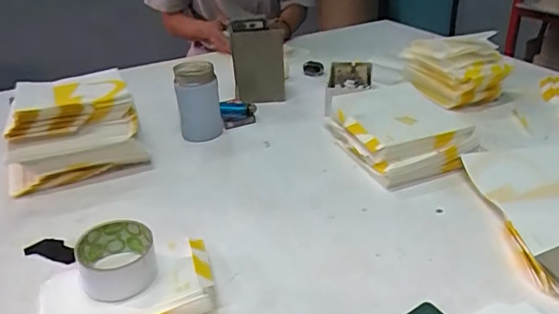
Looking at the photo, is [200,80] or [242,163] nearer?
[242,163]

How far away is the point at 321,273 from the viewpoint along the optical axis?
0.570m

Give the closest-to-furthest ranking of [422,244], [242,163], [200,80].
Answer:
[422,244] → [242,163] → [200,80]

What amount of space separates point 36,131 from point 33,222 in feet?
0.512

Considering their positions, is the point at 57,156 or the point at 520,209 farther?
the point at 57,156

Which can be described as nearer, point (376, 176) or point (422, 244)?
point (422, 244)

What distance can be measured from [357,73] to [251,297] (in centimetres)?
64.7

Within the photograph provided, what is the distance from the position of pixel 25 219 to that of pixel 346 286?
1.658 ft

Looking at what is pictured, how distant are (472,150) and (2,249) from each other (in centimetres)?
71.6

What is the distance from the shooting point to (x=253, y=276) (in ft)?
1.908

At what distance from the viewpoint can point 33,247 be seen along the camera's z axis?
2.176 ft

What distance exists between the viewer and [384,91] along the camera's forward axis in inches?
34.45

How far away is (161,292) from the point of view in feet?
1.753

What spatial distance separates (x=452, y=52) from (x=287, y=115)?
1.152 feet

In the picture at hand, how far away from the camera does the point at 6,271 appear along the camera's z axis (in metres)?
0.650

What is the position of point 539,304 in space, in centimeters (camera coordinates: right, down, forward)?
(28.2, 16.0, 52.2)

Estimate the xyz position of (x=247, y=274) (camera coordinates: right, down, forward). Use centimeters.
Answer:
(-3.8, 14.2, 58.3)

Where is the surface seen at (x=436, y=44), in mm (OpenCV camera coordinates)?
(326, -233, 1001)

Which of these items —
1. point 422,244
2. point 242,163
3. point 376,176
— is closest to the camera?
point 422,244

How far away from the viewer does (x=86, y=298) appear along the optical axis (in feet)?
1.747

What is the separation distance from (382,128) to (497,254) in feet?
1.029

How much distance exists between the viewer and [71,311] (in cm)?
52.4

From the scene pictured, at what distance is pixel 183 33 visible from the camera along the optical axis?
1.693 metres
